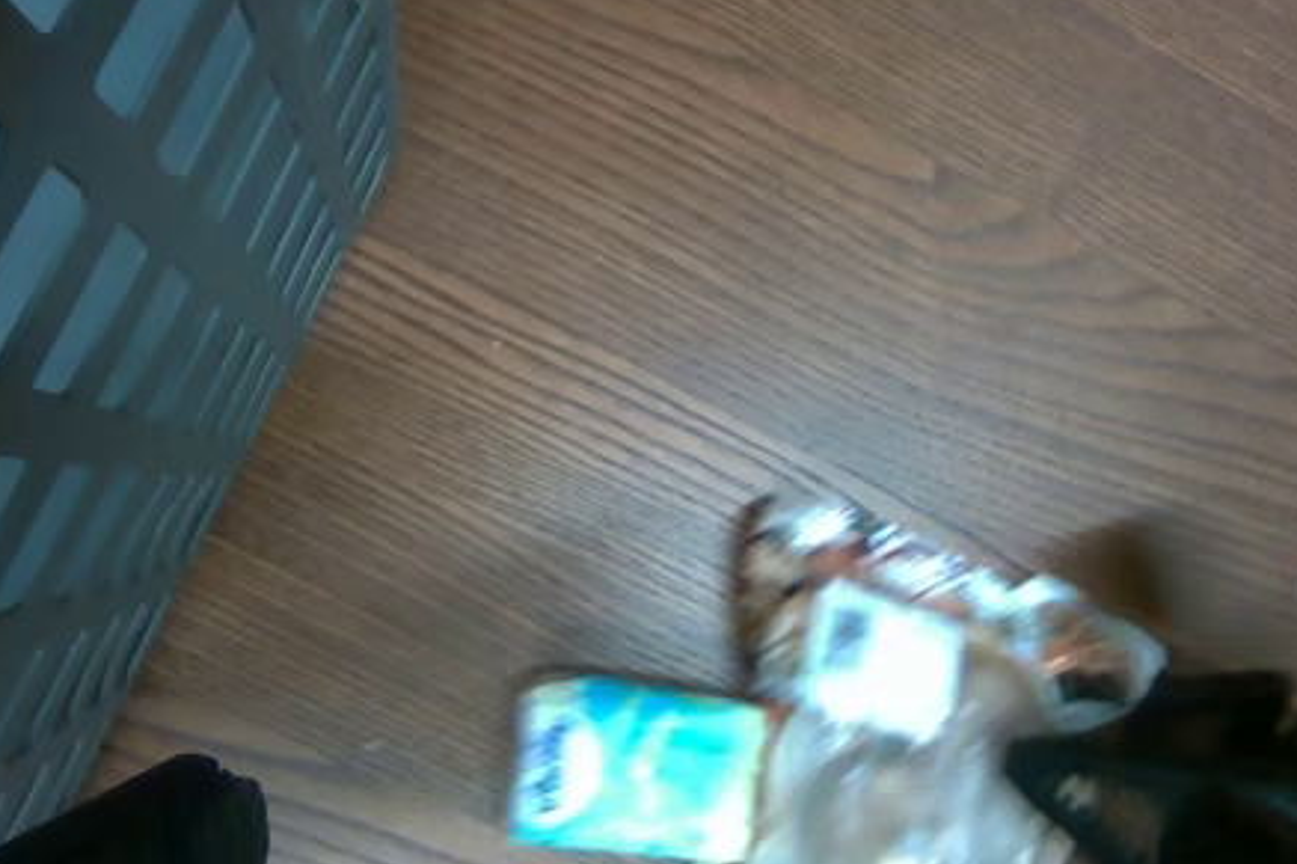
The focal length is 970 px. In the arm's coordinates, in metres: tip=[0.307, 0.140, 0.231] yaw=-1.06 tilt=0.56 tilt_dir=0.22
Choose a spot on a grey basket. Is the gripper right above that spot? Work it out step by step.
Grey basket: pixel (75, 117)
Where the gripper would land: (571, 629)
Error right in the image ≈ -0.075 m
Error up in the image ≈ 0.080 m
Image right, in the arm's axes = (cos(yaw), sin(yaw)) = (cos(-1.06), sin(-1.06)) = (0.489, -0.872)
Image up, in the arm's axes = (-sin(yaw), cos(yaw)) = (0.872, 0.489)
Move = error right * image right + error up * image up = -0.075 * (0.489, -0.872) + 0.080 * (0.872, 0.489) = (0.033, 0.105) m
New position = tip + move = (0.307, 0.140) + (0.033, 0.105) = (0.340, 0.245) m
Length of the move = sqrt(0.033^2 + 0.105^2) = 0.110 m
Lined up (within 0.02 m)? 0.110 >= 0.02, so no
